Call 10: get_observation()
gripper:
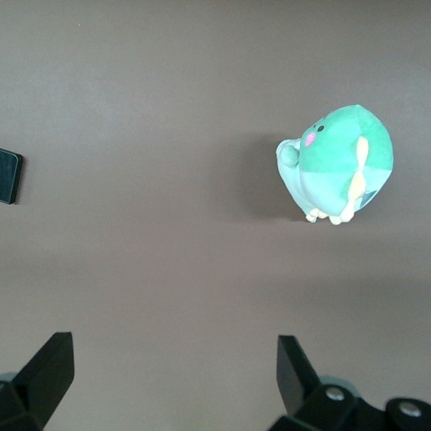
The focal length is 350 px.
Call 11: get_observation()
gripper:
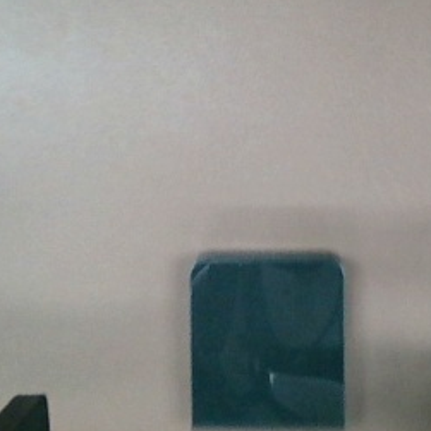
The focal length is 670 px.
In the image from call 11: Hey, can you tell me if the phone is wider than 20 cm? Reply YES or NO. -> NO
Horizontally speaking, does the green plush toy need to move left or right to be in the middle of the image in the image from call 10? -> left
